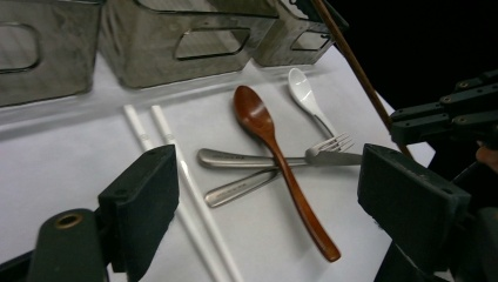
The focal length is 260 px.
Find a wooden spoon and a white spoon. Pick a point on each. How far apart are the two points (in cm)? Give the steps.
Wooden spoon: at (251, 112), depth: about 25.2 cm
White spoon: at (301, 91), depth: about 33.2 cm
Difference in the image plane: about 7.5 cm
Depth difference = 33.2 - 25.2 = 8.0 cm
Straight-line distance = sqrt(difference in the image plane^2 + depth difference^2) = sqrt(7.5^2 + 8.0^2) = 11.0 cm
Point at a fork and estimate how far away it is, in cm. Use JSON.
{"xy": [230, 190], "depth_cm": 20.5}
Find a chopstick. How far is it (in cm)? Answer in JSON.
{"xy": [142, 136], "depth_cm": 19.2}
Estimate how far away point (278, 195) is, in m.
0.231
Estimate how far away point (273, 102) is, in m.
0.307
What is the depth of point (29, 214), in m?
0.135
